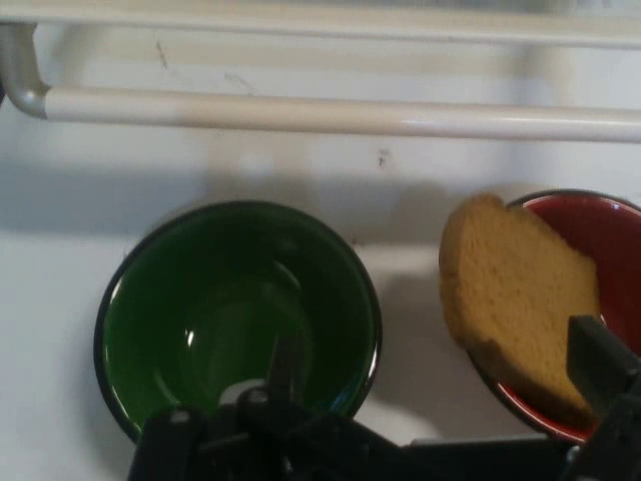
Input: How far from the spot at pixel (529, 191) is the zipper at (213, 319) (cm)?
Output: Not in frame.
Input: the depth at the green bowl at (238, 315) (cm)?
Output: 39.0cm.
